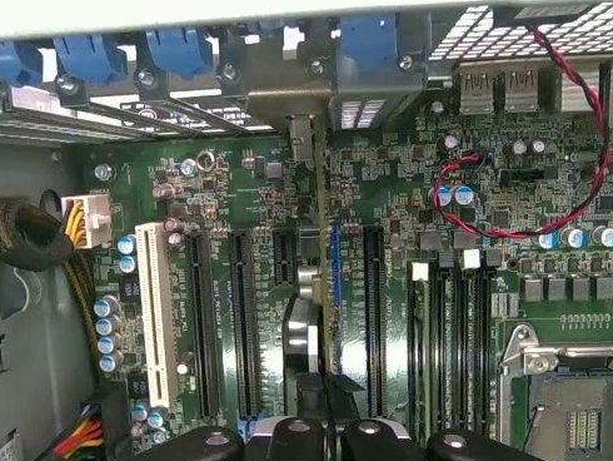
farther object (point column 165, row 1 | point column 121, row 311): Point column 121, row 311
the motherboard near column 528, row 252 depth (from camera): 22.2 cm
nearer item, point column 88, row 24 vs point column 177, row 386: Point column 88, row 24
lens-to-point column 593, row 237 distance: 21.8 cm
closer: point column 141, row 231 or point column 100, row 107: Point column 100, row 107
